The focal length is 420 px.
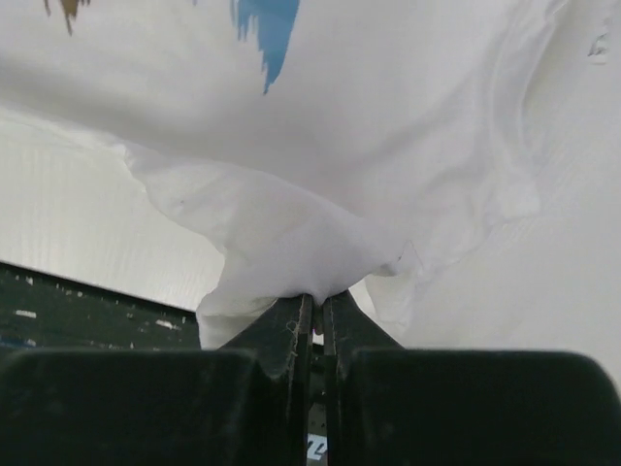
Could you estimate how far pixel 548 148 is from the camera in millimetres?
238

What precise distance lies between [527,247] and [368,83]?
6.05 inches

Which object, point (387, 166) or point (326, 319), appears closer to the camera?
point (326, 319)

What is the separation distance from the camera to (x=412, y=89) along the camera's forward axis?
0.220 metres

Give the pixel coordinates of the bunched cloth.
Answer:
[301,244]

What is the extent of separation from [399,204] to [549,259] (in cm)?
11.7

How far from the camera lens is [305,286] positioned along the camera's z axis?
4.69 inches

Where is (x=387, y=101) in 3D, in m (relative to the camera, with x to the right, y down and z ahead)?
(0.041, -0.070, 0.223)

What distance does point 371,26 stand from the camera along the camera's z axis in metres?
0.205

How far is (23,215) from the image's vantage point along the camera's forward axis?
0.254 m

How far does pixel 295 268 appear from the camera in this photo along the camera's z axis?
11.8cm

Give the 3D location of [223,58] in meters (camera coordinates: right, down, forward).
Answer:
(-0.043, -0.087, 0.212)

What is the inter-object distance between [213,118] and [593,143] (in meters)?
0.218

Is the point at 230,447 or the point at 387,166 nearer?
the point at 230,447

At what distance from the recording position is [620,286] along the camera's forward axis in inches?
11.51

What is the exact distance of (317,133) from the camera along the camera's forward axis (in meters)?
0.232

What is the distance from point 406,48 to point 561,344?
25.8cm

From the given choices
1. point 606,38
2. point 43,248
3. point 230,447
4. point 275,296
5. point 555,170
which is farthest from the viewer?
point 43,248
